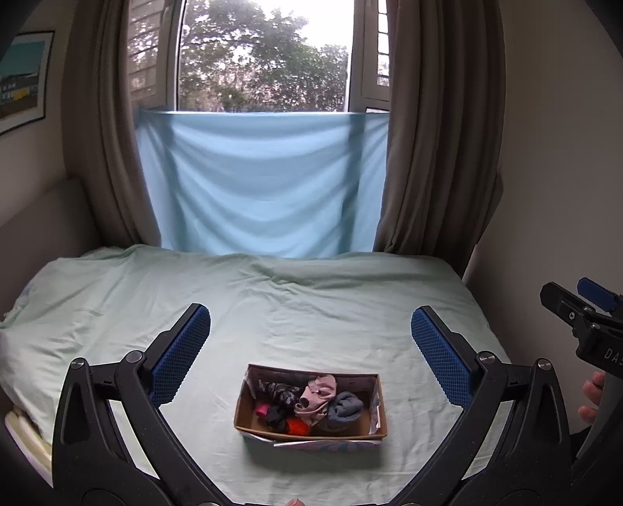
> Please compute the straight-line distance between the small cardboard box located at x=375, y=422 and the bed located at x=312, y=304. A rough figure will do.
About 48 centimetres, straight-line.
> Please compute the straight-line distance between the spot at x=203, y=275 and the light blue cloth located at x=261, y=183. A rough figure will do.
About 47 centimetres, straight-line.
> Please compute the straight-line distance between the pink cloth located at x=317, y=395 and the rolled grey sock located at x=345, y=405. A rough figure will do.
About 7 centimetres, straight-line.
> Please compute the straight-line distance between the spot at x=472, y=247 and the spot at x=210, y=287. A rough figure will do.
About 123 centimetres, straight-line.
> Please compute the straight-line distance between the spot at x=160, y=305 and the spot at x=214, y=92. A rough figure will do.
About 92 centimetres, straight-line.
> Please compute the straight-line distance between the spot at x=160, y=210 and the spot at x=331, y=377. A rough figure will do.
About 109 centimetres, straight-line.
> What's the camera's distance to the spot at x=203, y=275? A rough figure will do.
About 95 centimetres.
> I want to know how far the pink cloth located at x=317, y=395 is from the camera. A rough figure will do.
About 45 centimetres.
